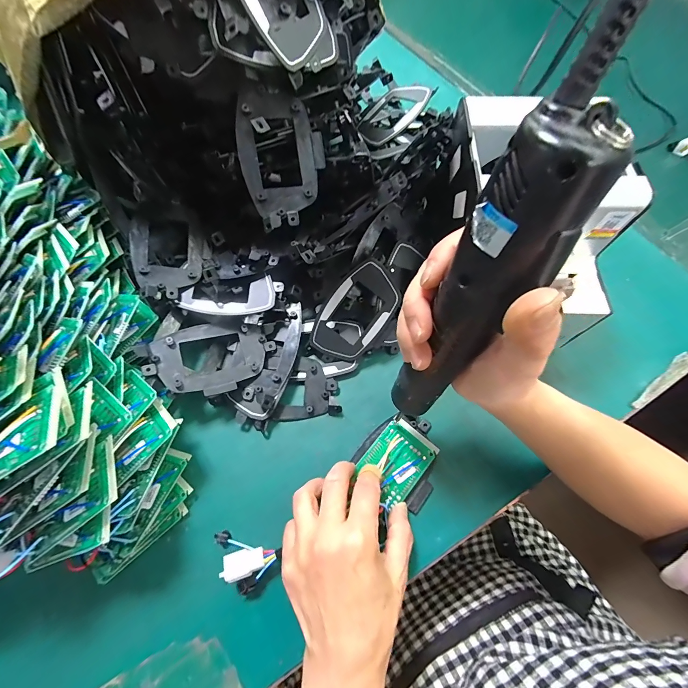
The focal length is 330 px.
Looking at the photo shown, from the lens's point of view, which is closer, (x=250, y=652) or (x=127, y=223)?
(x=250, y=652)

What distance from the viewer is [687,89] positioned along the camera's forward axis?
70.7 centimetres

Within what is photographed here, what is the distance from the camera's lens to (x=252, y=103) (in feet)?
0.880

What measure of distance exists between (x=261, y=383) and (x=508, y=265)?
0.247 m

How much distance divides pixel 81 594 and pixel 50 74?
0.409 meters

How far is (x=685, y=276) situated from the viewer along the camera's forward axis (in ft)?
1.254

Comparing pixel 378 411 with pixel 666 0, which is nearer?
pixel 378 411

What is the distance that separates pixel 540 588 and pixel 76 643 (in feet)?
1.379

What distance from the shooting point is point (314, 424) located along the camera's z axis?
31.9cm

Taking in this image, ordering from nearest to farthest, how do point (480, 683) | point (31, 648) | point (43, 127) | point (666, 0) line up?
point (480, 683)
point (31, 648)
point (43, 127)
point (666, 0)

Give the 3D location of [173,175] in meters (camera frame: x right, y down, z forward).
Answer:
(-0.174, -0.173, 0.333)

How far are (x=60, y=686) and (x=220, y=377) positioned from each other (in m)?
0.256

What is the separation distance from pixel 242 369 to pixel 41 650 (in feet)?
0.863

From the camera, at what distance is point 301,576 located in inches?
8.50

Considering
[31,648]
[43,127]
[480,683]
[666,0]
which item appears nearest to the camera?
[480,683]

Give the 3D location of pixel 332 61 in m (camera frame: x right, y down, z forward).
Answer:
(-0.010, -0.247, 0.284)

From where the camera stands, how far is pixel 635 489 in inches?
8.53

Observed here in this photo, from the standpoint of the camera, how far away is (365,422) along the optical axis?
316 mm

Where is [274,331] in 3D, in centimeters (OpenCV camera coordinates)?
(-7.1, -1.3, 33.5)

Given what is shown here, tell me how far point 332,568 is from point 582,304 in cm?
29.5

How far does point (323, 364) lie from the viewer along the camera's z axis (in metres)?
0.334

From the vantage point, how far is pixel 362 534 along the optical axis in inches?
8.42

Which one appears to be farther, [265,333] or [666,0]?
[666,0]
